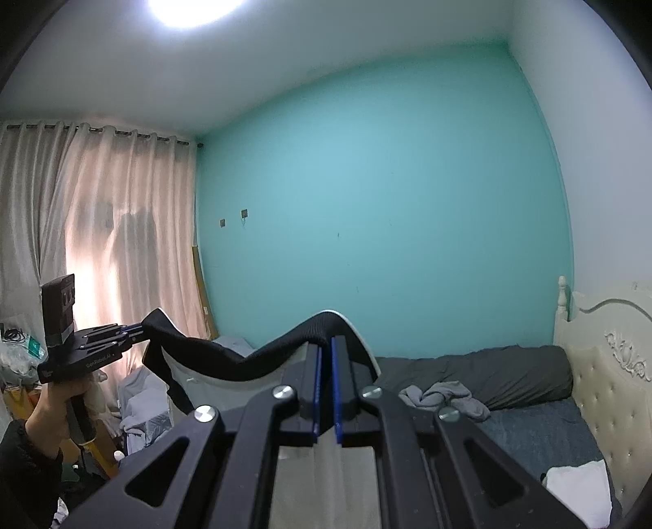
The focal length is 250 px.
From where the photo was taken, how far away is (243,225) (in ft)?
6.31

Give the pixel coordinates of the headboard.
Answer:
(611,366)

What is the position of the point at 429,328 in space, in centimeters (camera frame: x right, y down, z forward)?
(61.3, 28.8, 136.2)

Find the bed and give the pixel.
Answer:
(542, 431)

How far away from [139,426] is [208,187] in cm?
206.3

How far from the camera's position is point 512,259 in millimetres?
1088

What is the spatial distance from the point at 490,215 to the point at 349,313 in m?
1.05

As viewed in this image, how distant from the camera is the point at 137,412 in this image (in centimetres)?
95.8

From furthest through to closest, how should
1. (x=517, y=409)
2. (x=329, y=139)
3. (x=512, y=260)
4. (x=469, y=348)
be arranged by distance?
(x=329, y=139)
(x=469, y=348)
(x=512, y=260)
(x=517, y=409)

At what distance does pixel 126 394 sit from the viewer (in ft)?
3.89

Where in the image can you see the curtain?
(102, 252)

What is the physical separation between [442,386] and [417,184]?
1.08 metres

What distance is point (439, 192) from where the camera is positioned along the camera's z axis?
4.051 feet

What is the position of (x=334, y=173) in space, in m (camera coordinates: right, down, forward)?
(0.060, -0.680, 1.505)

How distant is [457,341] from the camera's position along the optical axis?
1.29 metres

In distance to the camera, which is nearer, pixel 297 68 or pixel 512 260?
pixel 512 260

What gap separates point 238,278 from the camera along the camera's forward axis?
6.592 feet

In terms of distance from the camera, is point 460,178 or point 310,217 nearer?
point 460,178

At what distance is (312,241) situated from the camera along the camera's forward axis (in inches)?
64.67

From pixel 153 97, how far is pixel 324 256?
1.88 meters
